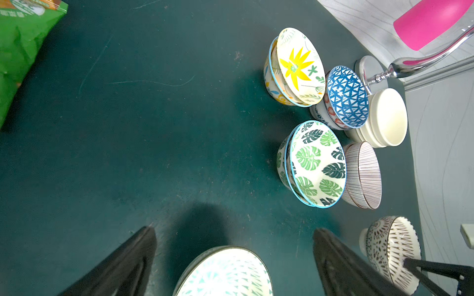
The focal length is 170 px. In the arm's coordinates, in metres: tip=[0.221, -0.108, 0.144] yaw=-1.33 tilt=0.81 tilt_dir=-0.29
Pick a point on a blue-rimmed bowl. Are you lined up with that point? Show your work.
Blue-rimmed bowl: pixel (346, 102)
Going straight down, the gripper lands at: (184, 206)
Offset right in the picture ≈ 0.322 m
Offset up in the picture ≈ 0.184 m
Picture right, in the arm's axes = (cos(yaw), sin(yaw)) = (cos(-1.33), sin(-1.33)) = (0.238, -0.971)
Picture up, in the arm's axes = (-sin(yaw), cos(yaw)) = (0.971, 0.238)
Move = offset right × picture right + offset up × picture up = 0.322 × (0.238, -0.971) + 0.184 × (0.971, 0.238) = (0.255, -0.269) m
Goal = tip + move = (0.221, -0.108) + (0.255, -0.269) = (0.476, -0.377) m
Distance to move = √(0.255² + (-0.269)²) = 0.371 m
Lined up (within 0.02 m)? 0.371 ≥ 0.02, so no
